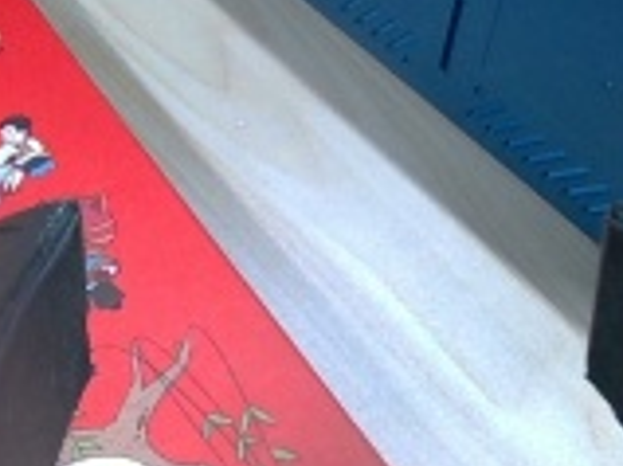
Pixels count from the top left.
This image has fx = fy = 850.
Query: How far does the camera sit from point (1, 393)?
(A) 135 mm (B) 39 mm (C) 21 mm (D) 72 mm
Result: (D)
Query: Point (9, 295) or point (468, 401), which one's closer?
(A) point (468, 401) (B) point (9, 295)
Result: (B)
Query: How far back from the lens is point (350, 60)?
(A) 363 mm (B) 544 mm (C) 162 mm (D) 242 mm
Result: (D)
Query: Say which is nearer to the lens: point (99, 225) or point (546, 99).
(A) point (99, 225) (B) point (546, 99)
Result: (A)
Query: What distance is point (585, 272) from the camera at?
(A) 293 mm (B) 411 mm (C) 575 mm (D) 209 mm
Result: (D)
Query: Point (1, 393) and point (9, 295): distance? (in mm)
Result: 10 mm
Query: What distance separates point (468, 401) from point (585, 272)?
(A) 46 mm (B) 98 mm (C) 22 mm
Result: (A)
